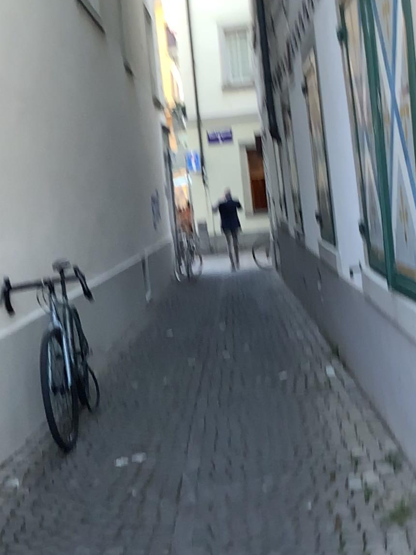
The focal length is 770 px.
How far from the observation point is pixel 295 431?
433cm

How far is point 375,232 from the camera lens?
12.0ft

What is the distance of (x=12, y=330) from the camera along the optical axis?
455cm

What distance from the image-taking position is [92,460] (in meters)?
4.19

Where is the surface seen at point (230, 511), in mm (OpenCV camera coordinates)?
(97, 1006, 3389)

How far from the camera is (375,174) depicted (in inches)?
139

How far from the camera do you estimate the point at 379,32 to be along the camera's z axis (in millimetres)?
3121

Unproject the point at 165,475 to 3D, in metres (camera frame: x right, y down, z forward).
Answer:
(-0.21, 0.98, 3.90)

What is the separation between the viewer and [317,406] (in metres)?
4.75

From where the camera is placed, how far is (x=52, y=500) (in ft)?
12.0

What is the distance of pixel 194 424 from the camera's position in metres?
4.66
